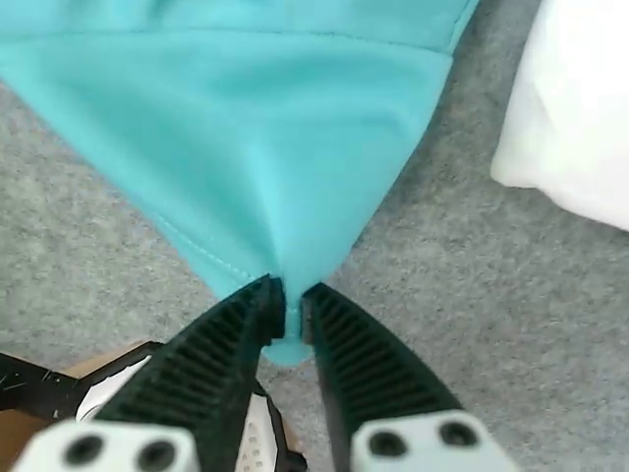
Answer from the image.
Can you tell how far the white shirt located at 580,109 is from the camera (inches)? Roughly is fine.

5 inches

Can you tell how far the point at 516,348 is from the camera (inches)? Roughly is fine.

8 inches

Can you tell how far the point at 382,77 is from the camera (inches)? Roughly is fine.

5 inches

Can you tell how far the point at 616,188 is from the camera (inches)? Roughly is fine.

5 inches

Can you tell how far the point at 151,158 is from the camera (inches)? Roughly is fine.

6 inches

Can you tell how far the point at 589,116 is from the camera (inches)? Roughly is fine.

5 inches

